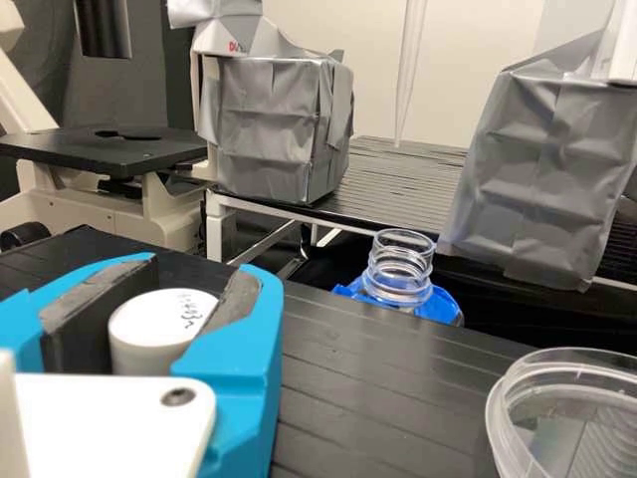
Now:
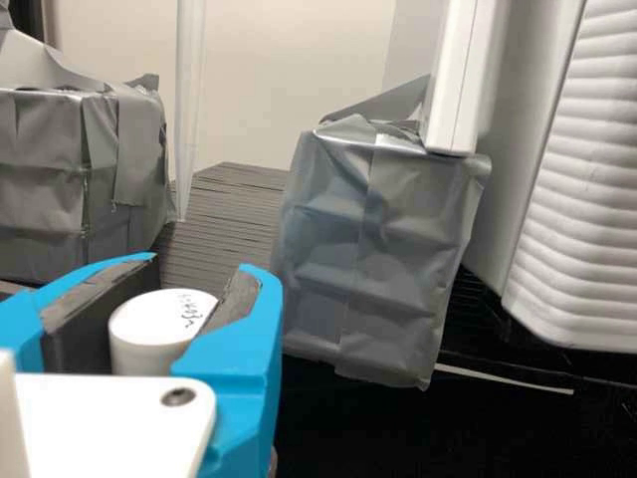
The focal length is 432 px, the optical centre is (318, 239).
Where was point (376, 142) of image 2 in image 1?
[564, 78]
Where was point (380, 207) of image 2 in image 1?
[562, 131]
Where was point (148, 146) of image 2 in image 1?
[345, 105]
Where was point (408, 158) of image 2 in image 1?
[591, 90]
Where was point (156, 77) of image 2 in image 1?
[342, 52]
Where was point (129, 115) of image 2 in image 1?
[338, 78]
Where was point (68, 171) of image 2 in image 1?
[305, 117]
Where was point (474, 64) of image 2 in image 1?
out of view
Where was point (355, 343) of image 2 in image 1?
[527, 246]
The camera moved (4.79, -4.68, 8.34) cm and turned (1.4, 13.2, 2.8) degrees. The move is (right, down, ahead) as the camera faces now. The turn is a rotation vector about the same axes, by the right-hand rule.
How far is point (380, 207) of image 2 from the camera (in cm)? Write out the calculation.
In image 1: (562, 131)
Lens distortion: small
Without the rotation = (562, 131) rotated by (-1.4, -13.2, -2.8) degrees = (438, 143)
Parallax in y = 143 - 207 = -64 px
Pixels from centre = 143 - 239 = -96 px
Depth = (focal length * move down - pixels from centre * move ahead) / parallax = (432 * (-4.68) - (-96) * 8.34) / (-64) = (-2021.76 - (-800.64)) / (-64) = -1221.12 / (-64) = 19.1 cm
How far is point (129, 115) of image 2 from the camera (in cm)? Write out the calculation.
In image 1: (338, 78)
Lens distortion: small
Without the rotation = (338, 78) rotated by (-1.4, -13.2, -2.8) degrees = (230, 89)
Parallax in x = 230 - 129 = 101 px
Pixels from centre = 230 - 318 = -88 px
Depth = (focal length * move right - pixels from centre * move ahead) / parallax = (432 * 4.79 - (-88) * 8.34) / 101 = (2069.28 - (-733.92)) / 101 = 2803.2 / 101 = 27.8 cm
